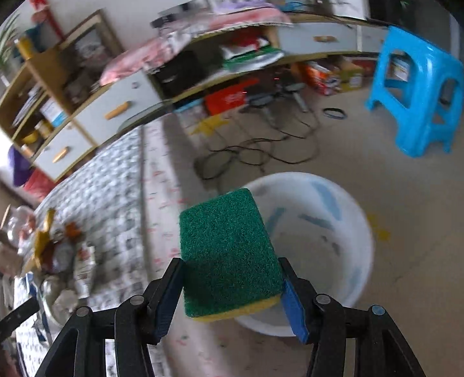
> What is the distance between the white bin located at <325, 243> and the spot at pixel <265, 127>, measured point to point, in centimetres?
58.7 cm
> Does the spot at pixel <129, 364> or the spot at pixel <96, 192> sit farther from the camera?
the spot at pixel <96, 192>
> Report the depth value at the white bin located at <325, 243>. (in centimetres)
31.0 cm
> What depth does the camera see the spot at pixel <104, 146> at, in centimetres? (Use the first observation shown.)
79.2 cm
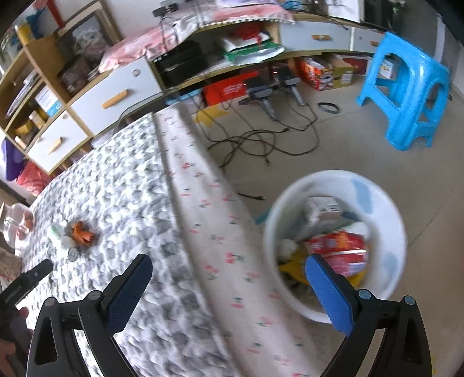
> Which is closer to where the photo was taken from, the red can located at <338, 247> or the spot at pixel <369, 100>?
the red can located at <338, 247>
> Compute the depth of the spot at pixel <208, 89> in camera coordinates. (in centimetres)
77.7 cm
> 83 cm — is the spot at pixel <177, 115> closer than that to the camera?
yep
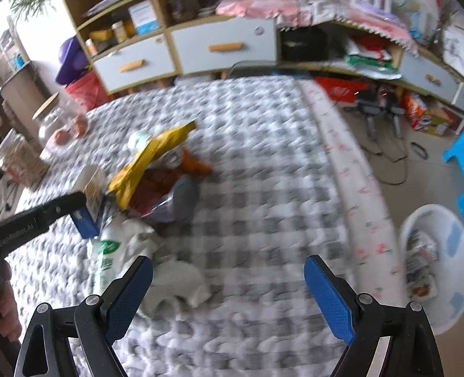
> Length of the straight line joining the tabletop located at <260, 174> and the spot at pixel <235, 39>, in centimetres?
61.2 cm
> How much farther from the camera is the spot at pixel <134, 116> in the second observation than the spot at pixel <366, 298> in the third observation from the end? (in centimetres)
36.9 cm
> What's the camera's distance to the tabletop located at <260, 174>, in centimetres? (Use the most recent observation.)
23.9 cm
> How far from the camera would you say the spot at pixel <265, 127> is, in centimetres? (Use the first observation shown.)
78.1 cm
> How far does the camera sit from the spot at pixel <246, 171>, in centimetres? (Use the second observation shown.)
63.1 cm
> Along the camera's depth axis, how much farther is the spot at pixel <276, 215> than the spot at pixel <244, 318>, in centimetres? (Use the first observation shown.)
14.4 cm
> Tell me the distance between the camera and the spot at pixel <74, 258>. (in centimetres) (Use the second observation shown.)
22.2 cm
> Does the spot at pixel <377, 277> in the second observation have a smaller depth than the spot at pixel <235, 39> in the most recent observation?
yep
